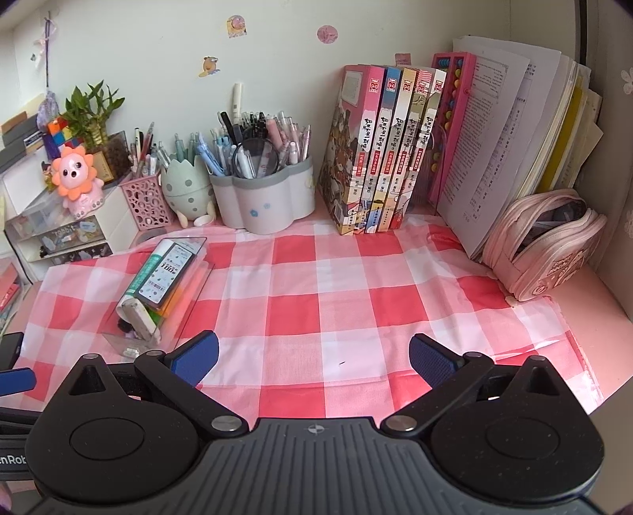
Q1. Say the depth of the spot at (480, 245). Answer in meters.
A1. 0.328 meters

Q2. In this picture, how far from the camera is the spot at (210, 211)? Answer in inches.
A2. 17.6 inches

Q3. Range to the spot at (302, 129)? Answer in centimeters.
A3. 45.2 centimeters

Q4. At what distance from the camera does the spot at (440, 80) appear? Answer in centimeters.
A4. 26.8 centimeters

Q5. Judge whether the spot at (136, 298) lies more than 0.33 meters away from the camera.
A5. No

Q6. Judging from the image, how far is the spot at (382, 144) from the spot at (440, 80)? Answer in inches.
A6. 4.3 inches

